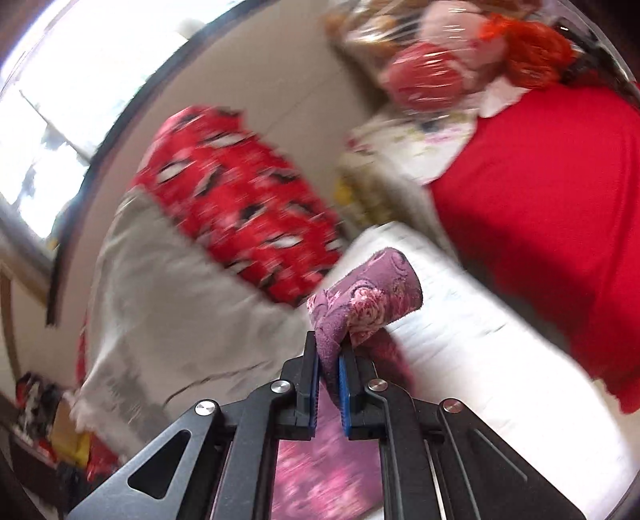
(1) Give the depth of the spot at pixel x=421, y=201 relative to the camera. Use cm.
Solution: 33.2cm
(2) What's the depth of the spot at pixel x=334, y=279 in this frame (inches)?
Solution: 12.3in
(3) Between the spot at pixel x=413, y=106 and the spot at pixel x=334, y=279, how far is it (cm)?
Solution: 33.0cm
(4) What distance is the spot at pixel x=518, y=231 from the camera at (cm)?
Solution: 19.8cm
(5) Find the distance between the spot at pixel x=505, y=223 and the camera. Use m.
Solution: 0.212m
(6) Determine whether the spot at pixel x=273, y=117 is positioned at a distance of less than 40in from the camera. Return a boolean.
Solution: true
